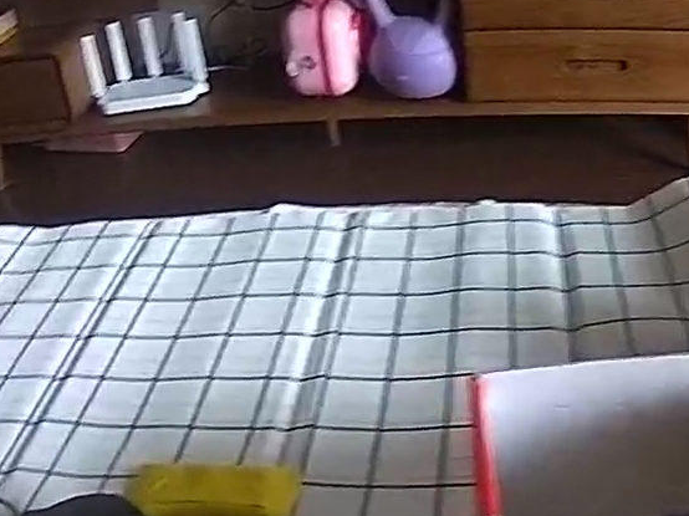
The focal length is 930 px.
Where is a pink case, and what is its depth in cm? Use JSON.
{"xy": [327, 27], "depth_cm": 166.7}
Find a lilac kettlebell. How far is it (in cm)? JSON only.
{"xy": [411, 61], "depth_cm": 164.9}
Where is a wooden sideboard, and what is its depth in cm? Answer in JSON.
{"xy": [611, 16], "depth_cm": 150.8}
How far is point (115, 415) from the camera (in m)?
0.551
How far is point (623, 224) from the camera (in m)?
0.648
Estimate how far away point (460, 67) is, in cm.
166.9
